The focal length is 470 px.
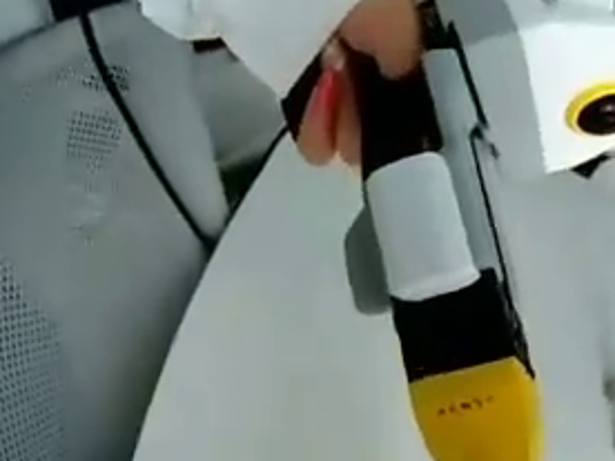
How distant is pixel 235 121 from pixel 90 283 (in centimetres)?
56.6

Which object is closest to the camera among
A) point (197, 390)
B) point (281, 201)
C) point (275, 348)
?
point (197, 390)

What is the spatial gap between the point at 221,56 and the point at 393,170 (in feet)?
2.732

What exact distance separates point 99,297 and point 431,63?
0.220 metres

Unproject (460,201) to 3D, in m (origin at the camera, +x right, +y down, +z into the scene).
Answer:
(0.033, -0.007, 0.102)

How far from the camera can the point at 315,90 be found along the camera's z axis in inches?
6.37

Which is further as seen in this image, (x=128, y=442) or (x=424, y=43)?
(x=128, y=442)

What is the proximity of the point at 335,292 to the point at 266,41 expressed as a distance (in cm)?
18.3

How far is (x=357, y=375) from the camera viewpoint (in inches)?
10.48

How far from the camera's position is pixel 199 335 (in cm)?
26.9

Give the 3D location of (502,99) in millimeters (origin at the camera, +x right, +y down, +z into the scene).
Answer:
(54, -41, 130)

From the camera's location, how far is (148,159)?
278 millimetres

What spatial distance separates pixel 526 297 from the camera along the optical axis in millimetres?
342

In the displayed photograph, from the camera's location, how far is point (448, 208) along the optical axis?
0.100 metres

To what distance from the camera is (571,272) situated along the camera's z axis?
14.93 inches

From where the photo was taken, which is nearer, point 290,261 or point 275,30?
point 275,30

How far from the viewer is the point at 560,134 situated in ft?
0.459

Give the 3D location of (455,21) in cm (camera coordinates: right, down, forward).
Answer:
(3.7, -6.3, 12.6)

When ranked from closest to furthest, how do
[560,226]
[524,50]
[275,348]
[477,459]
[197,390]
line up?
1. [477,459]
2. [524,50]
3. [197,390]
4. [275,348]
5. [560,226]

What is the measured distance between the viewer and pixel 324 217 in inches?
14.29

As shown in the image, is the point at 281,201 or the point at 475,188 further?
the point at 281,201

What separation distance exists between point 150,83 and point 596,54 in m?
0.231

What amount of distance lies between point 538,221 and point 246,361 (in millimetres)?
319
